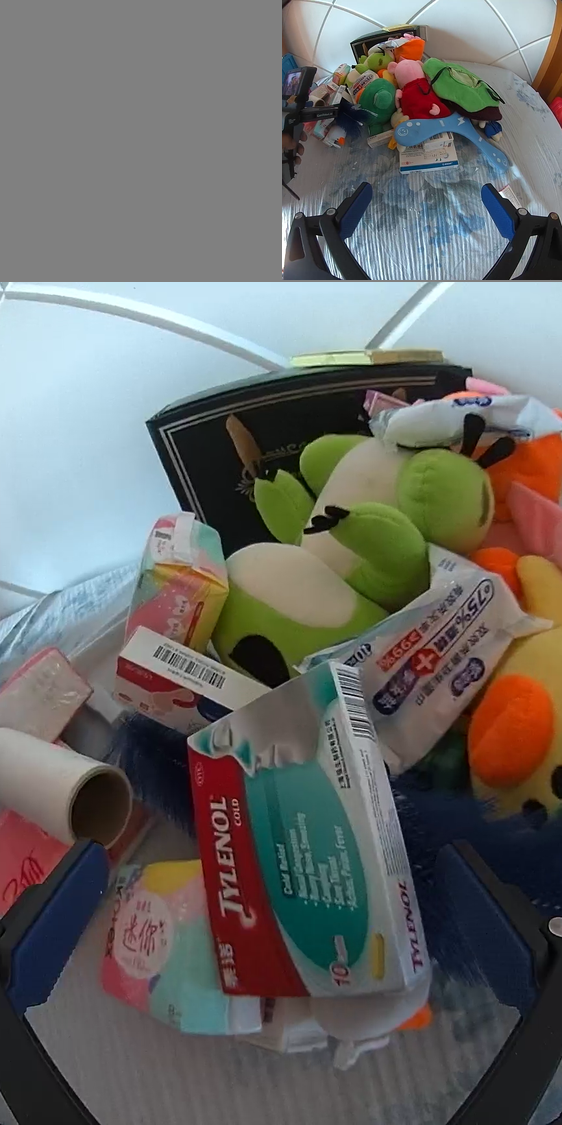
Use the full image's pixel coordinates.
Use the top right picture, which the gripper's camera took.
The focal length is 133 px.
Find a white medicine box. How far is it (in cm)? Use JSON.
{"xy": [428, 159], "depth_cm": 27.8}
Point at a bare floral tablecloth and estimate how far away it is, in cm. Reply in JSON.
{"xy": [417, 226], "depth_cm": 22.7}
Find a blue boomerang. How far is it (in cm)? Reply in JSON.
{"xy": [436, 131], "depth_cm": 25.8}
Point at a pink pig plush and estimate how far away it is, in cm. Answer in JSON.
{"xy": [413, 86], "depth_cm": 27.9}
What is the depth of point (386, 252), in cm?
19.7
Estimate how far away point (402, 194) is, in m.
0.26
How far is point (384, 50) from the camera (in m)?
0.30
